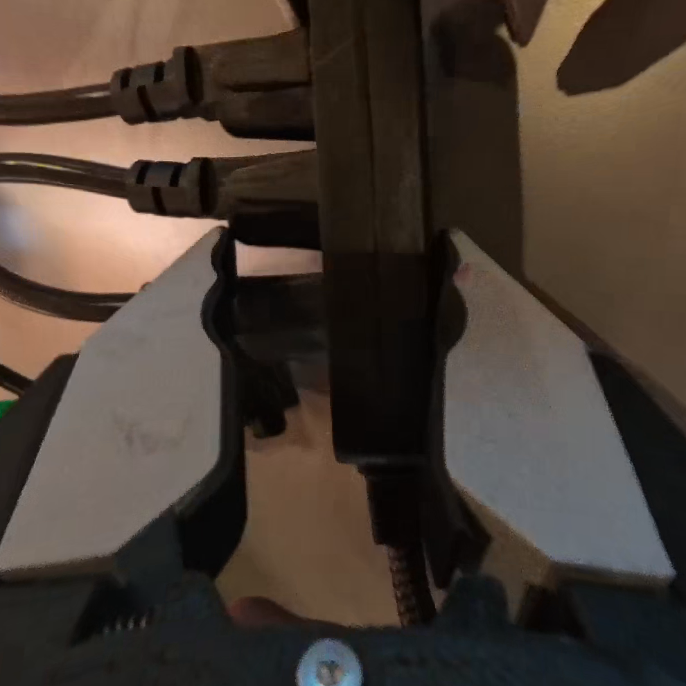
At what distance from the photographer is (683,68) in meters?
0.112

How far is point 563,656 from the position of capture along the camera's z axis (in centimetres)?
5.5

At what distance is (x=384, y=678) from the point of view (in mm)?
53

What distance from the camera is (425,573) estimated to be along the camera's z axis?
0.138 m

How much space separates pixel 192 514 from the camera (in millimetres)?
71

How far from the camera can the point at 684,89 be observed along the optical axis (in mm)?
113

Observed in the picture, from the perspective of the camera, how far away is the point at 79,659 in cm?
5.4

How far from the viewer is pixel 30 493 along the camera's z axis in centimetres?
7.2

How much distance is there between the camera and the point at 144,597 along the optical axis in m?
0.069
